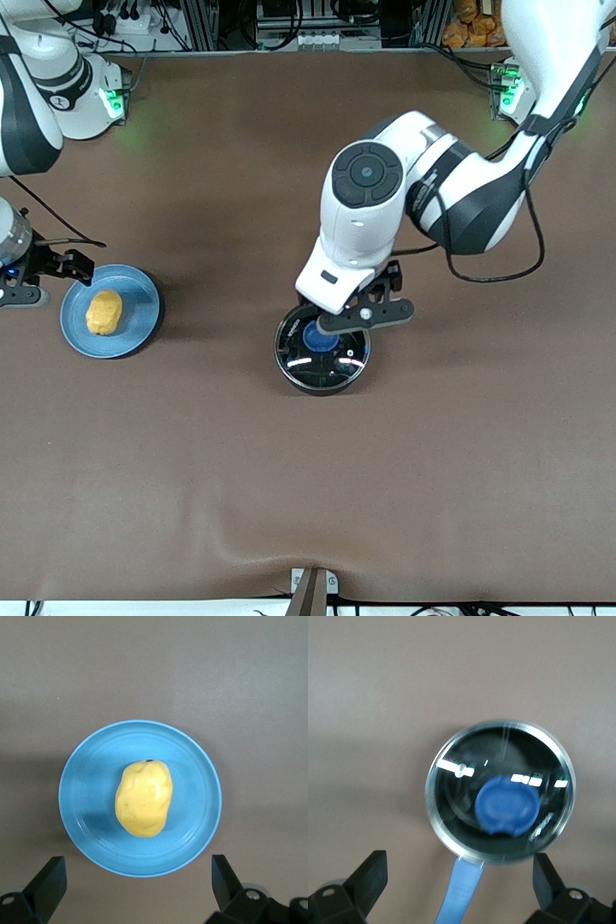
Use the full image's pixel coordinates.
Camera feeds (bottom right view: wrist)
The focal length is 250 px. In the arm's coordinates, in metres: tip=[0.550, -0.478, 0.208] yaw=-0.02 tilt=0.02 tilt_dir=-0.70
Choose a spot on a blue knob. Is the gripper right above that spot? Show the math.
Blue knob: pixel (507, 808)
Going straight down, the gripper lands at: (466, 806)
Offset right in the image ≈ 0.043 m
Offset up in the image ≈ 0.020 m
Image right, in the arm's axes = (cos(yaw), sin(yaw)) = (cos(-0.02), sin(-0.02)) = (1.000, -0.020)
Image up, in the arm's axes = (-sin(yaw), cos(yaw)) = (0.020, 1.000)
Move = offset right × image right + offset up × image up = 0.043 × (1.000, -0.020) + 0.020 × (0.020, 1.000) = (0.043, 0.019) m
Target = tip + move = (0.550, -0.478) + (0.043, 0.019) = (0.593, -0.459) m
Length of the move = √(0.043² + 0.019²) = 0.047 m
Lined up (within 0.02 m)? 0.047 ≥ 0.02, so no
